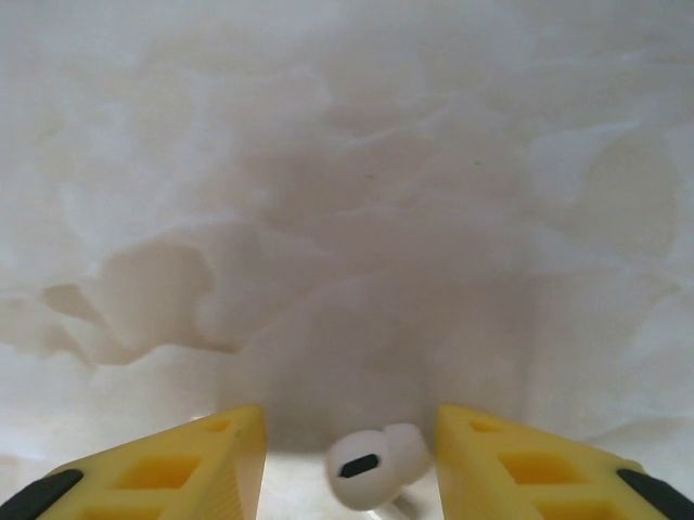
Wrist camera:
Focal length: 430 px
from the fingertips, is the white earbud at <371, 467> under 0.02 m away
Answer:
yes
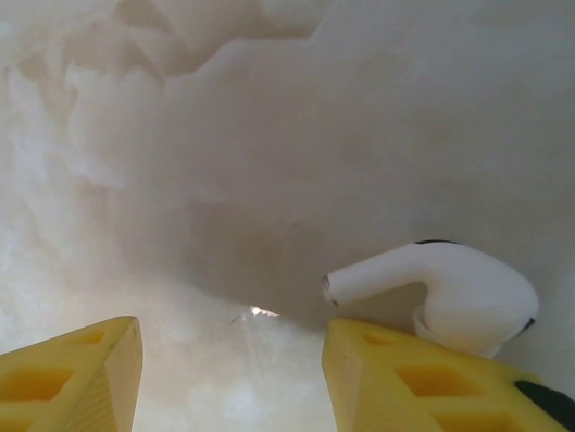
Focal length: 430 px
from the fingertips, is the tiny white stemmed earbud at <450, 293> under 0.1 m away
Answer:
yes
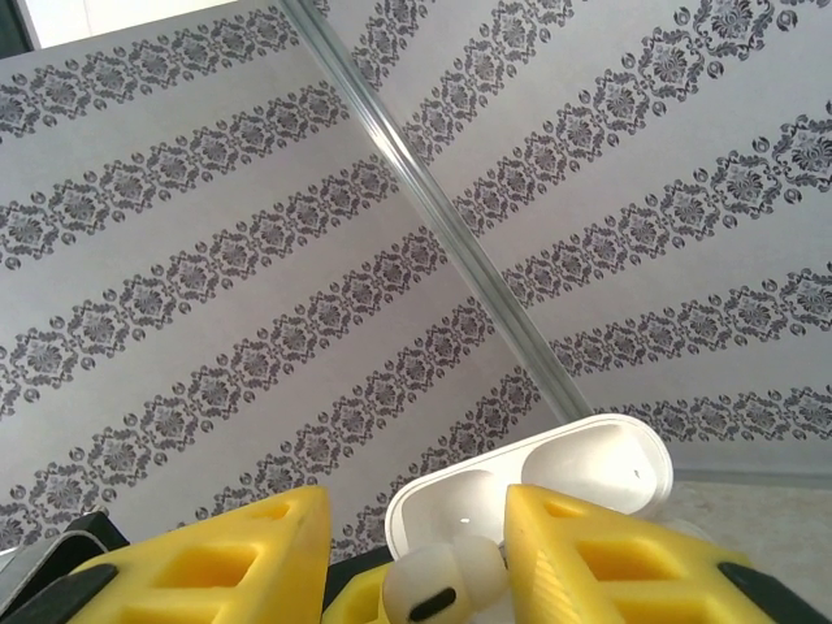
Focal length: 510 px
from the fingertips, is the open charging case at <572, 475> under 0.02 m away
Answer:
no
